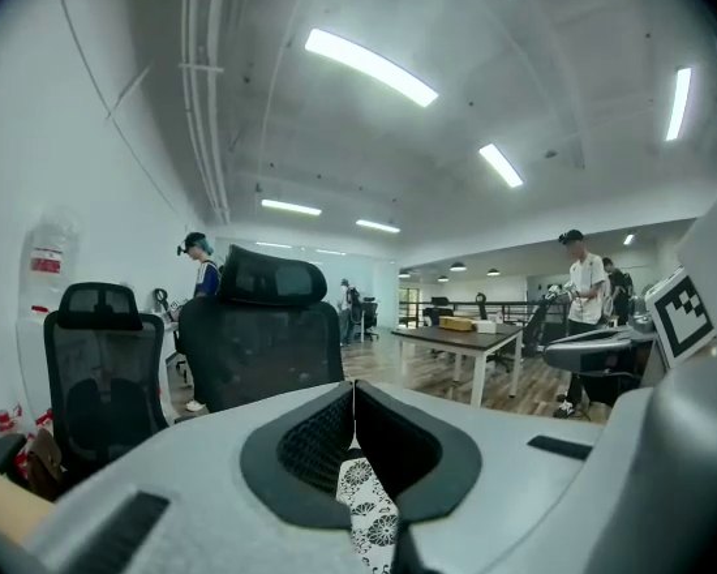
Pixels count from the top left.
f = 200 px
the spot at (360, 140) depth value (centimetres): 249.4
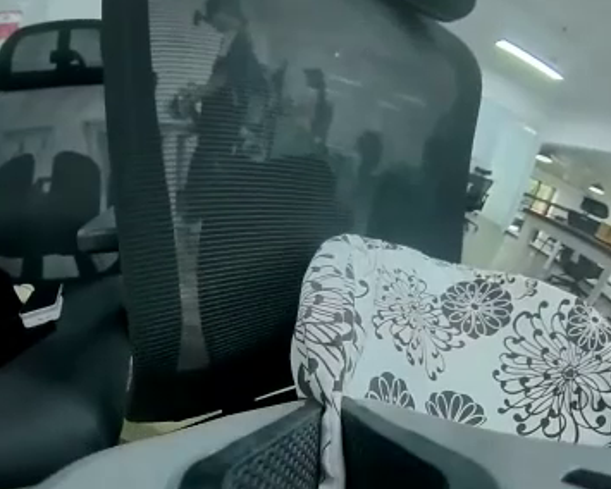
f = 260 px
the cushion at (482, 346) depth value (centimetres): 17.5
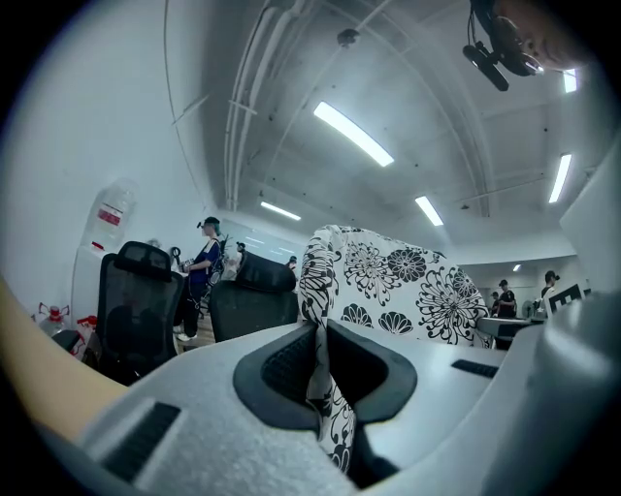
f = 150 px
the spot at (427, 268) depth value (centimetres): 24.9
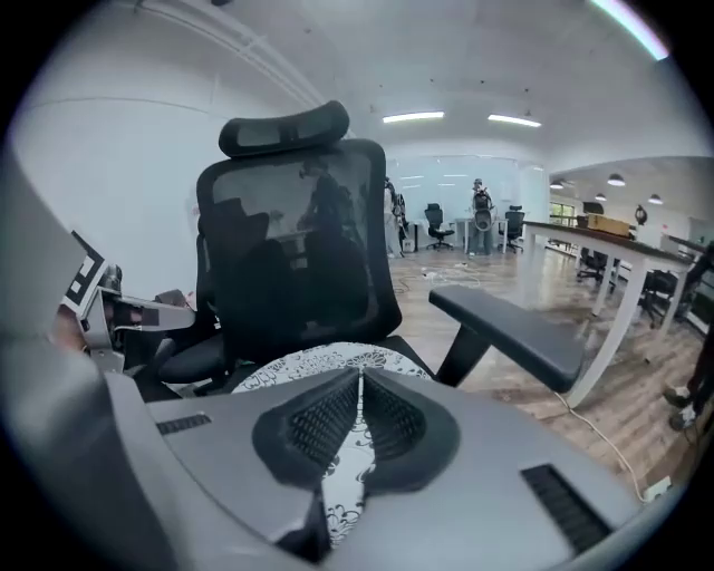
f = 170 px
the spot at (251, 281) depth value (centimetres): 37.5
